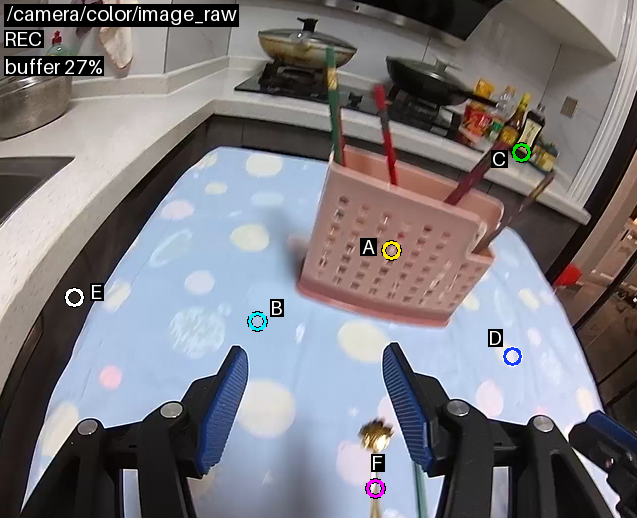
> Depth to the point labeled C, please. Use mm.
979 mm.
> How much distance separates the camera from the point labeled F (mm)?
183 mm.
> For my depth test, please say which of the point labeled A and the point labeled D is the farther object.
The point labeled D.
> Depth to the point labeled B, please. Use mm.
277 mm.
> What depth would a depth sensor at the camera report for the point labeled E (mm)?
260 mm.
